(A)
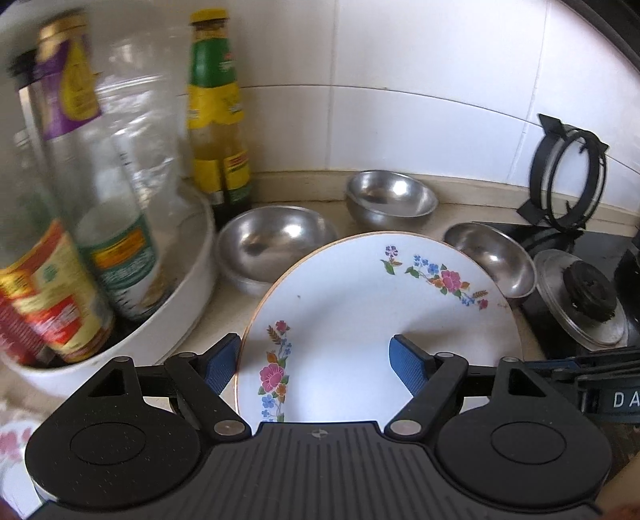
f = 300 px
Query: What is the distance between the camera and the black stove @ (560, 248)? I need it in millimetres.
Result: It's 380 mm away.
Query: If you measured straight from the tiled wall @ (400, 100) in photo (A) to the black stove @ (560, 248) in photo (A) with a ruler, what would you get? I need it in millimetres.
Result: Estimated: 356 mm.
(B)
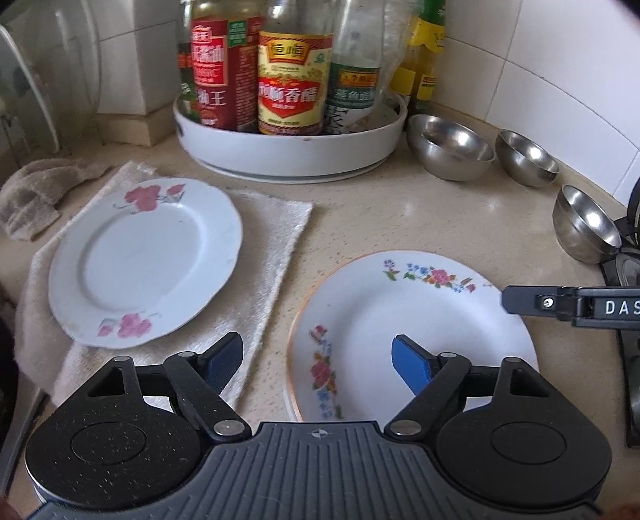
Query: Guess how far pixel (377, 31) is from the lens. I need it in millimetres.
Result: Somewhere near 215 mm.
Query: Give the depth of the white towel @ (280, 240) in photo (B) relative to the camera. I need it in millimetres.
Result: The depth is 242 mm.
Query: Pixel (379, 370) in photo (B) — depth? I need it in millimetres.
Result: Close to 178 mm.
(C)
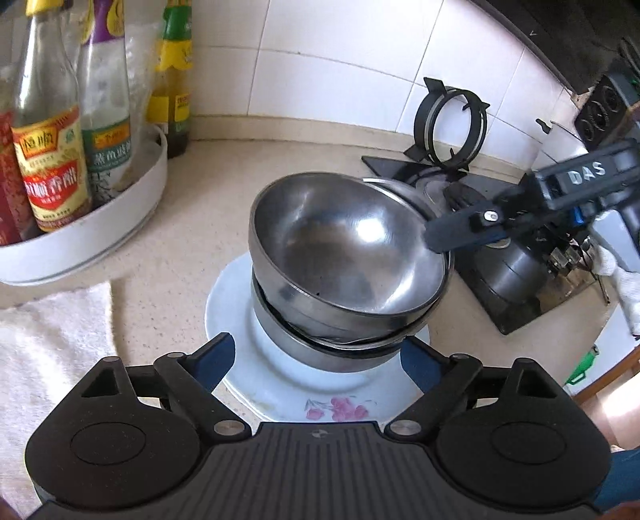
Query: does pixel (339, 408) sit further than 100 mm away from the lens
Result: yes
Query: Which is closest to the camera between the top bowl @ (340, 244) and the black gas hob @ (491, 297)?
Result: Looks like the top bowl.
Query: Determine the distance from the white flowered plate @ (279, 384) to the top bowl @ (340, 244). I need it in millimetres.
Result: My estimate is 99 mm.
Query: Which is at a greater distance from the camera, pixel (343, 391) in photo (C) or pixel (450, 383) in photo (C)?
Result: I think pixel (343, 391) in photo (C).
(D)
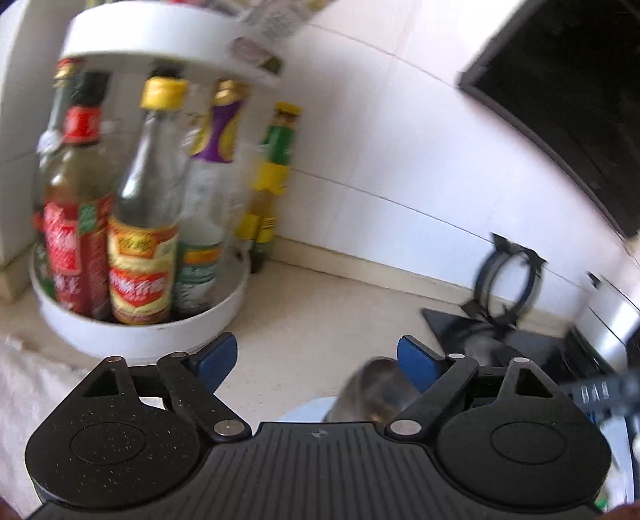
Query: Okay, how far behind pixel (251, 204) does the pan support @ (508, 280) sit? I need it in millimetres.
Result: It's 237 mm farther away.
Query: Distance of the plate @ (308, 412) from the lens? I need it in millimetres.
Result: The plate @ (308, 412) sits about 273 mm away.
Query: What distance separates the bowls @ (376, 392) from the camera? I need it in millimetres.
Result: 184 mm.
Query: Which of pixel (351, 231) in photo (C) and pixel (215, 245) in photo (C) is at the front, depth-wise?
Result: Pretty sure it's pixel (351, 231) in photo (C).
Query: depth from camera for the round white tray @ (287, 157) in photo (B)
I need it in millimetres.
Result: Approximately 263 mm.
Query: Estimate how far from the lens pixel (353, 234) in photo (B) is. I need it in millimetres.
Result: Its depth is about 262 mm.
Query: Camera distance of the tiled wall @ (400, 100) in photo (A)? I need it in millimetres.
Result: The camera is 344 mm from the tiled wall @ (400, 100) in photo (A).
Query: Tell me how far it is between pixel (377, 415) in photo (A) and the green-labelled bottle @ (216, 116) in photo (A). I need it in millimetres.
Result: Around 295 mm.
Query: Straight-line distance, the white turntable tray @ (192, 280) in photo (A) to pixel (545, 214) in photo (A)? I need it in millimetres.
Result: Around 526 mm.
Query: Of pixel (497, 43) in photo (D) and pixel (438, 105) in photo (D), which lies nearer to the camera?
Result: Pixel (497, 43) in photo (D) is closer.
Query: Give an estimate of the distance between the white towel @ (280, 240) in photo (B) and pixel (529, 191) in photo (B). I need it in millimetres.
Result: About 386 mm apart.
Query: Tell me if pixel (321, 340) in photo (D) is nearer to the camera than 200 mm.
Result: no
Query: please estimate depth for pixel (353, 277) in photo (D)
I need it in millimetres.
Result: The depth is 582 mm.
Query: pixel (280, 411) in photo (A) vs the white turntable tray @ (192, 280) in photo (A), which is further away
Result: I'd go with the white turntable tray @ (192, 280) in photo (A).
